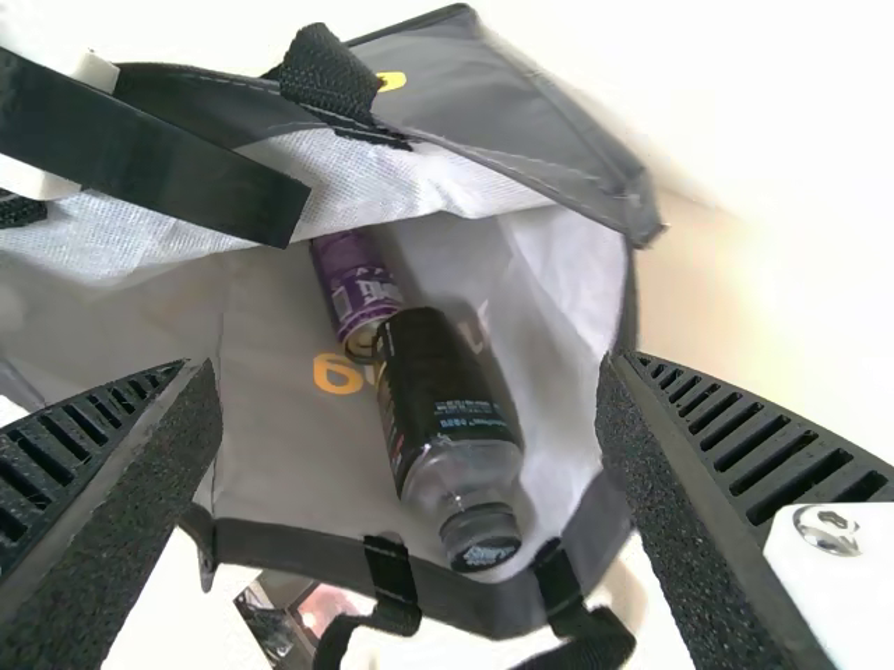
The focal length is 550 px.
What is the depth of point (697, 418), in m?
0.088
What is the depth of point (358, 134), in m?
0.168
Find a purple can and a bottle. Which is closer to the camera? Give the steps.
Purple can: pixel (355, 286), depth ~ 40.5 cm
Bottle: pixel (449, 411), depth ~ 30.6 cm
Depths: 30.6 < 40.5
Answer: bottle
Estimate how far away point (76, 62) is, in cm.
13.0
